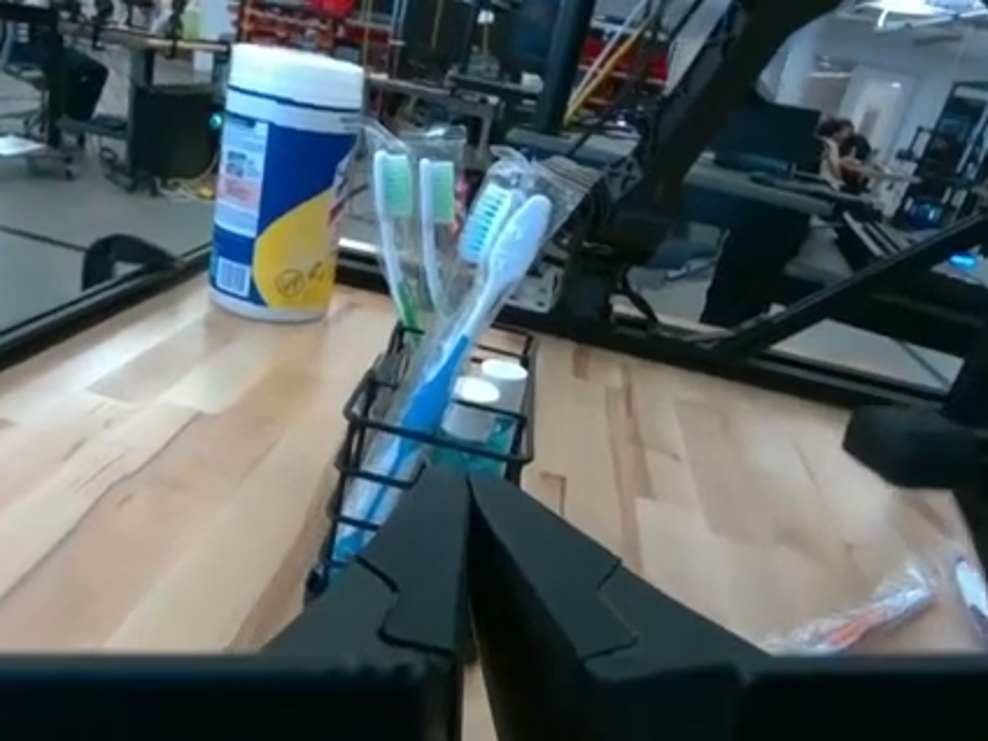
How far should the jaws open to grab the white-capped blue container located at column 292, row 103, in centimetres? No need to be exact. The width of the white-capped blue container located at column 292, row 103 is 11 centimetres.
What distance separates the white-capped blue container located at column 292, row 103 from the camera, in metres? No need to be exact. The camera is separated from the white-capped blue container located at column 292, row 103 by 0.62 metres.
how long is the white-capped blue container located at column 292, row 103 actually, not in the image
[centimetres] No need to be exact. The object referred to as the white-capped blue container located at column 292, row 103 is roughly 23 centimetres long.
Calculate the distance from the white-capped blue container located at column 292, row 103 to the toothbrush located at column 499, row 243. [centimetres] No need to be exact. The toothbrush located at column 499, row 243 lies at a distance from the white-capped blue container located at column 292, row 103 of about 39 centimetres.
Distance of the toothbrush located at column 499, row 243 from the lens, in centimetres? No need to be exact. The toothbrush located at column 499, row 243 has a depth from the camera of 29 centimetres.
